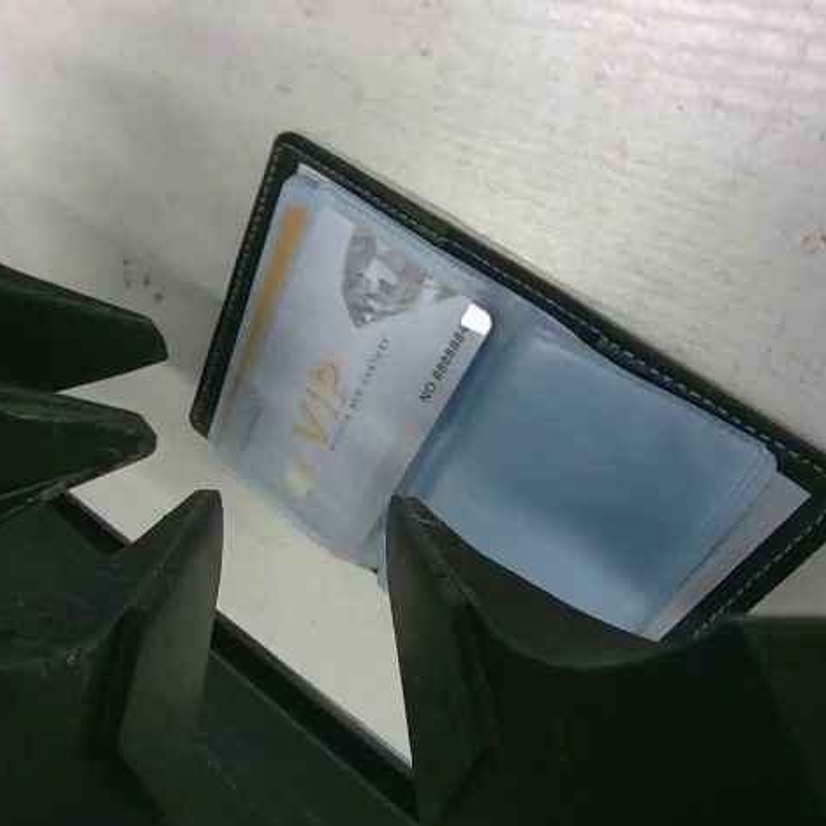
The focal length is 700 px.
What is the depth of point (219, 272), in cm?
21.9
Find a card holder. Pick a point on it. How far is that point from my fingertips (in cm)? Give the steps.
Where the fingertips would meet: at (303, 507), depth ~ 14.9 cm
Card holder: at (585, 458), depth ~ 15.4 cm
Ahead = object depth - fingertip depth = 15.4 - 14.9 = 0.5 cm
Right of the fingertips ~ 6.3 cm
Down from the fingertips ~ -1.0 cm
Distance = sqrt(ahead**2 + right**2 + down**2) = sqrt(0.5**2 + 6.3**2 + (-1.0)**2) = 6.4 cm
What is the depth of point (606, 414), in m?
0.150
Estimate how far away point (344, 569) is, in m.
0.226
